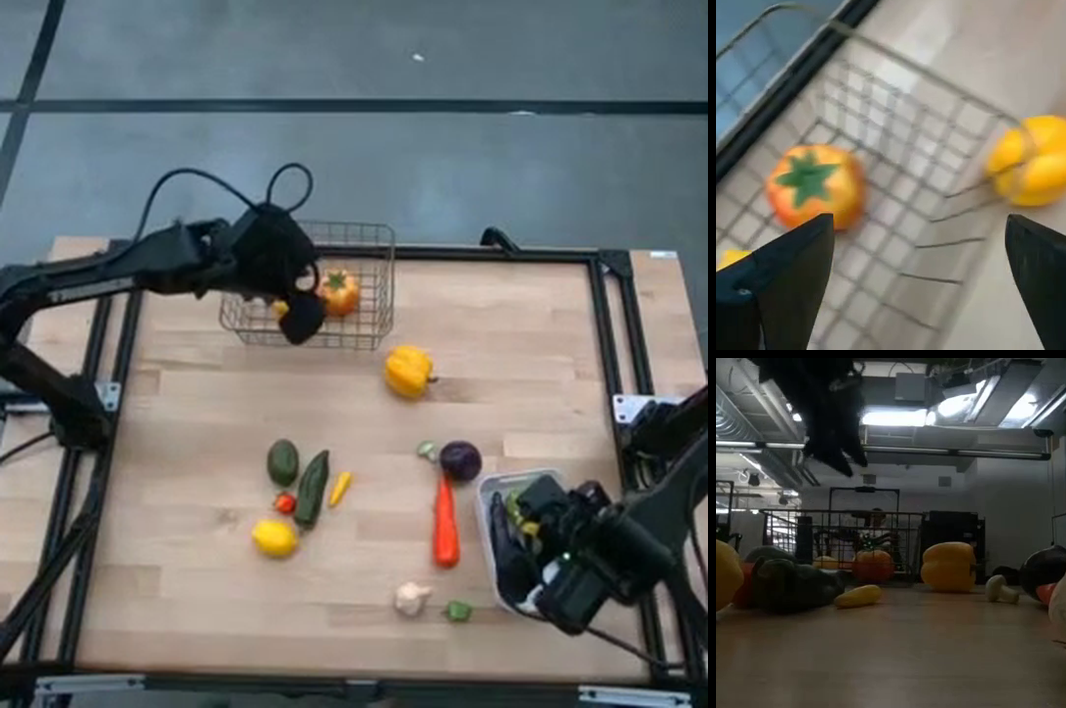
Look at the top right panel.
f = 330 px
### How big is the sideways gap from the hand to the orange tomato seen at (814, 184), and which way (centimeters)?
7.2 cm left

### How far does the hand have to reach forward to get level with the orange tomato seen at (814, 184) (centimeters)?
around 14.1 cm

